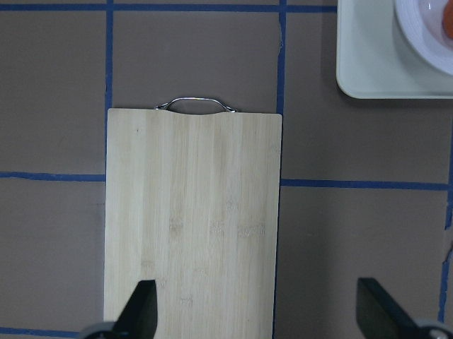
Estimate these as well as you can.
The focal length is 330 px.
Relative to the hand, does the tray at (379, 66) fall on the left or right?
(a) right (b) left
Answer: a
As the gripper's camera sees it, which way, up or down, to aim at the tray at (379, 66)?
(a) down (b) up
Answer: b
